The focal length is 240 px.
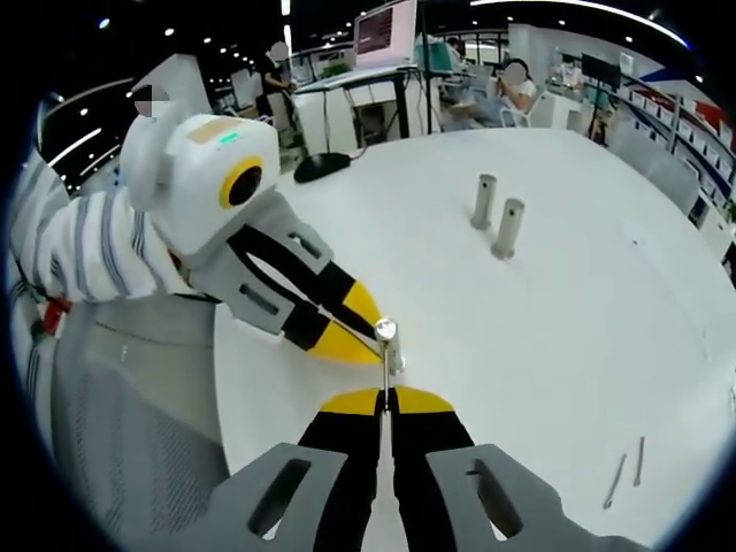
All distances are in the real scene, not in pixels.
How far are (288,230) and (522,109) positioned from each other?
236.9 cm

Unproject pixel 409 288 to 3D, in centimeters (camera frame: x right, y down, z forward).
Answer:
(2.7, 0.8, 22.5)

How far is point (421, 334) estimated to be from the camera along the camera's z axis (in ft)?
0.634

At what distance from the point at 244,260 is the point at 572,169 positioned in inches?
23.63

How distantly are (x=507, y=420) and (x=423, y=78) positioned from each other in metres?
2.025

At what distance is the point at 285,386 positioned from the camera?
17.4 cm

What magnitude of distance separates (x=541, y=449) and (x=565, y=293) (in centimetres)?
15.1

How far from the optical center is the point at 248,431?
0.488ft

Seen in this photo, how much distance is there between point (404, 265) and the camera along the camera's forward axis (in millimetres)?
243

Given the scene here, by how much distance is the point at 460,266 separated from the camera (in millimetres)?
233

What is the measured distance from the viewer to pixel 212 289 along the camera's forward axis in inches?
4.13

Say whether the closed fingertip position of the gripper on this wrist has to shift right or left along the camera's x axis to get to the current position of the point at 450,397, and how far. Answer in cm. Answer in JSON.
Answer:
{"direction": "right", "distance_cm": 4.6}

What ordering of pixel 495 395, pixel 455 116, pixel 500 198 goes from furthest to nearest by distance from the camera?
1. pixel 455 116
2. pixel 500 198
3. pixel 495 395

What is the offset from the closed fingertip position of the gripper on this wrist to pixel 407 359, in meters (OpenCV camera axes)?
(0.016, -0.001, 0.054)

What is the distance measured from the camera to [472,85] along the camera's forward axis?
1.834 metres

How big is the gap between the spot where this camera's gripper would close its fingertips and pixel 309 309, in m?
0.064

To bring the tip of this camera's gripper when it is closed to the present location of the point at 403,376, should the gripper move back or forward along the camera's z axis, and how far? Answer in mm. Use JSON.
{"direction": "forward", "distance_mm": 46}

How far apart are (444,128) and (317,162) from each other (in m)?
2.050

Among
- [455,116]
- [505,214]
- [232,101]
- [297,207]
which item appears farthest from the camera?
[232,101]

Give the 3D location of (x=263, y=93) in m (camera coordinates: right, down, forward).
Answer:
(-1.593, -2.531, 2.284)

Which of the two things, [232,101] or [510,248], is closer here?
[510,248]

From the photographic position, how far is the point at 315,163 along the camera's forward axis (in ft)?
1.294

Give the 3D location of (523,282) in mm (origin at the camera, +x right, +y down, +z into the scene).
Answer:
(141, 2, 211)

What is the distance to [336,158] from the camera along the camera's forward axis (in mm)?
406

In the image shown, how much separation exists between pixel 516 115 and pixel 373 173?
82.05 inches

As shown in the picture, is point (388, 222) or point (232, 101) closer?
point (388, 222)

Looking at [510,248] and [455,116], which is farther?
[455,116]
